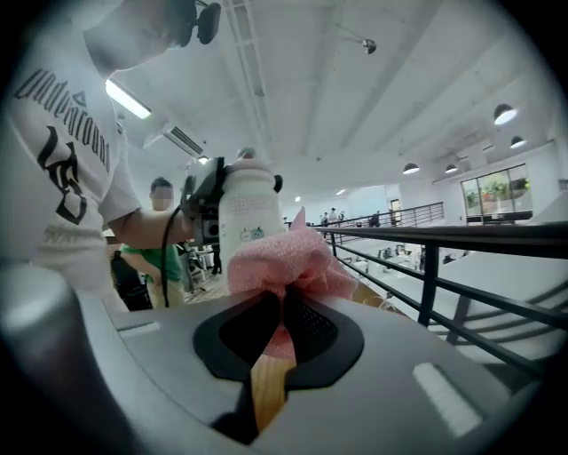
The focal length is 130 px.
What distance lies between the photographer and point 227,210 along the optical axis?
0.434ft

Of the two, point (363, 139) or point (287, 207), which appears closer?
point (363, 139)

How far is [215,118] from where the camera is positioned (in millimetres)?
2145

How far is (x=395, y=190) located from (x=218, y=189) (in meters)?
6.342

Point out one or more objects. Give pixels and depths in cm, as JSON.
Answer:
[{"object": "cloth", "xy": [280, 260], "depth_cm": 9.6}, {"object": "bottle", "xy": [250, 214], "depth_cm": 12.9}]

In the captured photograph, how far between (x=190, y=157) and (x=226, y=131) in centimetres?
103.7

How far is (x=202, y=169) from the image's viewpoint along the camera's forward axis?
5.42 inches

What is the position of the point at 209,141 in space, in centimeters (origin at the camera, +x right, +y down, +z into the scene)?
(-181.5, -197.0, 274.2)

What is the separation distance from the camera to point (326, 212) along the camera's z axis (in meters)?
5.115

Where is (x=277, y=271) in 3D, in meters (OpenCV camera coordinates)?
(-0.005, 0.037, 0.098)

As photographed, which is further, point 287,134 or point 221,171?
point 287,134

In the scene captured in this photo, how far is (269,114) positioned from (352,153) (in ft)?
10.604

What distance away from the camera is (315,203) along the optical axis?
16.686ft

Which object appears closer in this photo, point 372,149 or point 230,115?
point 230,115

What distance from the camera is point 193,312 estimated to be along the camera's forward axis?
5.7 cm

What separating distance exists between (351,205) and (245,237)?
5619 mm

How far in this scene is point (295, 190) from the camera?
460.9 cm

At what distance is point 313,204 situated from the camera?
5.092 metres
